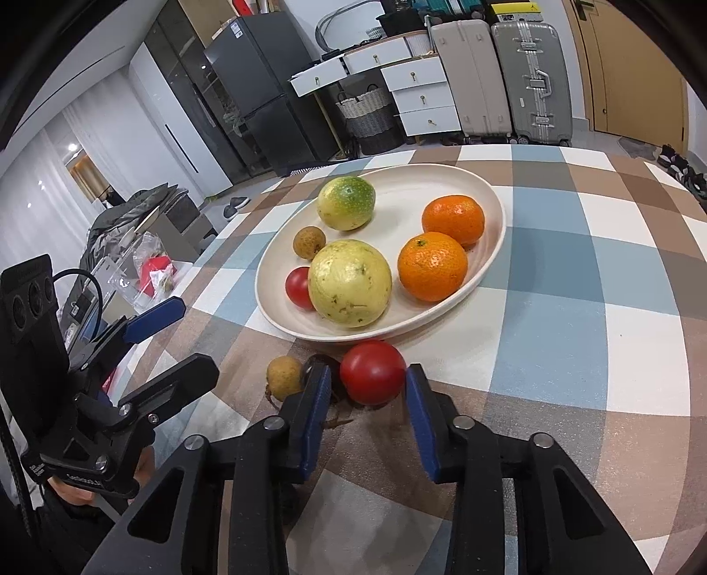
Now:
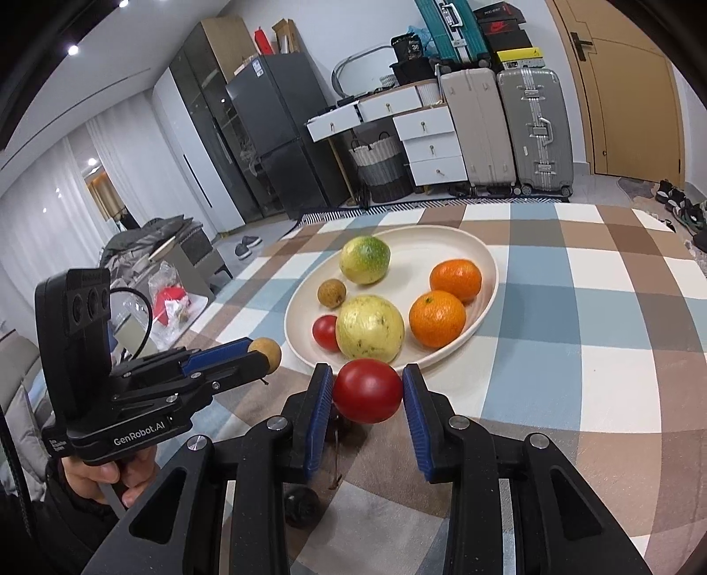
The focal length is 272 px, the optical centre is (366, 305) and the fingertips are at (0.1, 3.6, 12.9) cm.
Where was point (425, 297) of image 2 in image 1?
[417, 240]
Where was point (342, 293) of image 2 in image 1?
[320, 242]
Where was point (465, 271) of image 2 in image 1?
[465, 209]
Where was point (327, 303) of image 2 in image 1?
[304, 254]
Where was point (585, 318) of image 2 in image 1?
[607, 273]
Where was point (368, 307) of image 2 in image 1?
[345, 254]
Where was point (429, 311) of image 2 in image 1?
[422, 257]
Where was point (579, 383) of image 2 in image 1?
[604, 351]
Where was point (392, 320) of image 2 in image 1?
[375, 268]
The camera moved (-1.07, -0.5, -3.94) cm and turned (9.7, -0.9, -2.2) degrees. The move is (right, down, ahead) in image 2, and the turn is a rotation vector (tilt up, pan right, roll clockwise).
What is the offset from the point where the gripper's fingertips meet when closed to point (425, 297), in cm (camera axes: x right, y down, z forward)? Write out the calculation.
Match in image 1: (417, 240)
Lens distortion: small
Corrected for the turn = (417, 240) rotated by (-9.7, 0.9, 2.2) degrees = (422, 289)
Disparity in y = 289 - 297 = -8 px, too small to triangulate
Estimated depth: about 20.6 cm
Right of the camera = (x - centre x) * depth / focal length = (425 - 366) * 20.6 / 272 = 4.5 cm
Down from the camera = (y - centre y) * depth / focal length = (297 - 305) * 20.6 / 272 = -0.6 cm
Offset = (right, down, depth) - fingertips = (4.5, -0.6, 20.6) - (0.1, 3.6, 12.9) = (4.4, -4.2, 7.7) cm
Would closing now pinch that exact spot? no
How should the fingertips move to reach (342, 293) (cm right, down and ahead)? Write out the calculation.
Match in image 1: (320, 242)
Lens distortion: small
Corrected for the turn = (320, 242) rotated by (-9.7, 0.9, 2.2) degrees = (327, 288)
Disparity in x = 327 - 342 = -15 px
Pixels from centre = 327 - 366 = -39 px
Depth = (focal length * move right - pixels from centre * move ahead) / disparity = (272 * (-1.07) - (-39) * (-3.94)) / (-15) = (-291.04 - 153.66) / (-15) = -444.7 / (-15) = 29.6 cm
Right of the camera = (x - centre x) * depth / focal length = (342 - 366) * 29.6 / 272 = -2.6 cm
Down from the camera = (y - centre y) * depth / focal length = (293 - 305) * 29.6 / 272 = -1.3 cm
Offset = (right, down, depth) - fingertips = (-2.6, -1.3, 29.6) - (0.1, 3.6, 12.9) = (-2.7, -4.9, 16.7) cm
Would closing now pinch that exact spot? no
